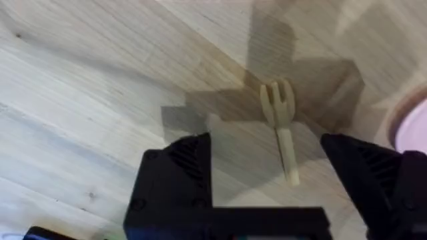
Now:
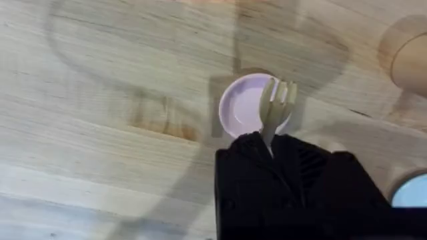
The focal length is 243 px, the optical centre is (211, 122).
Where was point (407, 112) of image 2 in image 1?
out of view
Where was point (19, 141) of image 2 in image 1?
[112, 62]
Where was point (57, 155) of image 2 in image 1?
[156, 101]
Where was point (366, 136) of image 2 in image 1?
out of view
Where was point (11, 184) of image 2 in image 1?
[70, 118]
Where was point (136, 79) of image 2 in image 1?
[331, 32]
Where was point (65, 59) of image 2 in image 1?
out of view
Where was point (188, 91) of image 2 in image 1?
[382, 75]
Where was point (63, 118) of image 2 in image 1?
[195, 52]
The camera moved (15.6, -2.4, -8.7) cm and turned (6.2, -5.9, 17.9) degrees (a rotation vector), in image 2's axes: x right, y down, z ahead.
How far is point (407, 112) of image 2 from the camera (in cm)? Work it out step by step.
Same point in image 1: out of view, so can't triangulate
Depth by eye ≈ 28.7 cm
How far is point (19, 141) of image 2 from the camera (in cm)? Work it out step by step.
Same point in image 1: (112, 62)
Lens distortion: small
Without the rotation = (112, 62) rotated by (-6.2, 5.9, -17.9) degrees = (132, 118)
Shift in x = 132 - 19 = 113 px
Pixels from centre = 132 - 211 = -79 px
Depth = (focal length × move right - pixels from centre × move ahead) / shift = (243 × 15.6 - (-79) × (-8.7)) / 113 = (3790.8 - 687.3) / 113 = 3103.5 / 113 = 27.5 cm
